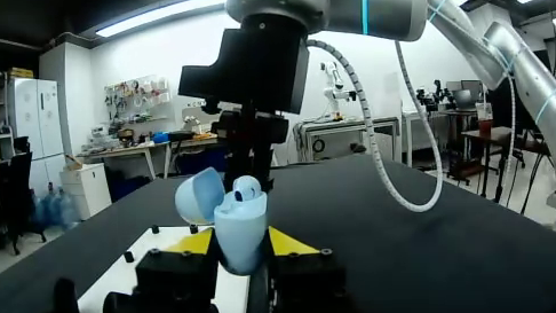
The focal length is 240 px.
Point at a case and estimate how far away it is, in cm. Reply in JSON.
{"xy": [241, 234], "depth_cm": 10.5}
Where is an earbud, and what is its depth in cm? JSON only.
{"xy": [248, 186], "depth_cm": 12.0}
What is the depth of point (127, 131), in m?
3.196
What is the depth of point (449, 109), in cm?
220.4
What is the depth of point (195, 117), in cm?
313.8
